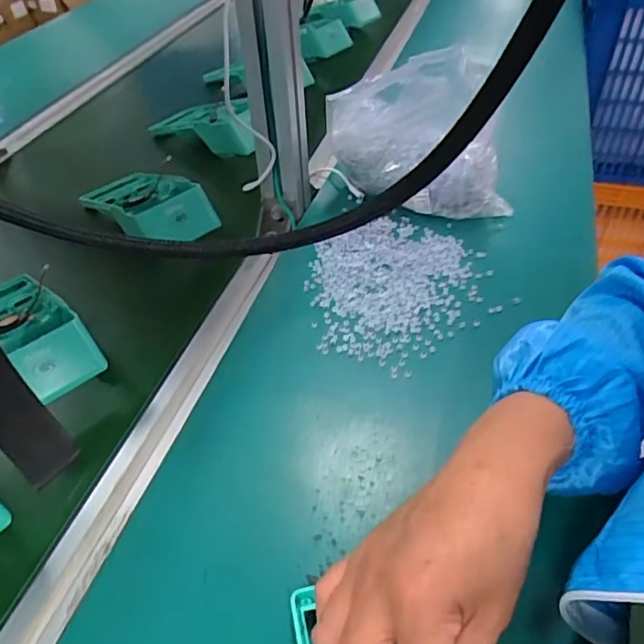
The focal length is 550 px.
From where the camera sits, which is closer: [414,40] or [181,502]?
[181,502]

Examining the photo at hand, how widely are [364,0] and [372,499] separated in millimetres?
903

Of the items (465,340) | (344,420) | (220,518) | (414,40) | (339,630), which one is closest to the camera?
(339,630)

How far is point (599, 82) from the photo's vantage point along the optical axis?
1.077 meters

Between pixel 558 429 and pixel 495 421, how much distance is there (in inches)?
1.23

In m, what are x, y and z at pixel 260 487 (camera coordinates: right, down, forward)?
(-0.042, 0.112, 0.375)

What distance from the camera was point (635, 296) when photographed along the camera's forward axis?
1.139ft

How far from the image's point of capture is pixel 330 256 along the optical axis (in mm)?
548

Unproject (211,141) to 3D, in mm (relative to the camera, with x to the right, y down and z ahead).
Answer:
(-143, -233, 714)

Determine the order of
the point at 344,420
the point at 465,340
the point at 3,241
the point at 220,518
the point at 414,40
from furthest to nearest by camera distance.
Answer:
the point at 414,40, the point at 3,241, the point at 465,340, the point at 344,420, the point at 220,518

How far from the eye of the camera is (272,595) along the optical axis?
0.329 meters

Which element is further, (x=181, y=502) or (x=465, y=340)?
(x=465, y=340)

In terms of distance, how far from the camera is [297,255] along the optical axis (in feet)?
1.773

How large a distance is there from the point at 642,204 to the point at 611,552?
1.185 m

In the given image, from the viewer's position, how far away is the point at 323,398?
432 mm

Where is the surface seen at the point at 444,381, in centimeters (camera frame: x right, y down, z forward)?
(9.9, 4.8, 44.7)

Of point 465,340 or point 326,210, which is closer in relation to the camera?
point 465,340

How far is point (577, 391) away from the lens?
0.967 ft

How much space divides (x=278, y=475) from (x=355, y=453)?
5.7cm

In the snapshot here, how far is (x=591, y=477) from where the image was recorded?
1.021 feet

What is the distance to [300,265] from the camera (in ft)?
1.756

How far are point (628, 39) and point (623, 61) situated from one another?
1.62 inches

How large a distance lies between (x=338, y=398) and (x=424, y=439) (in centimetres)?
7.3
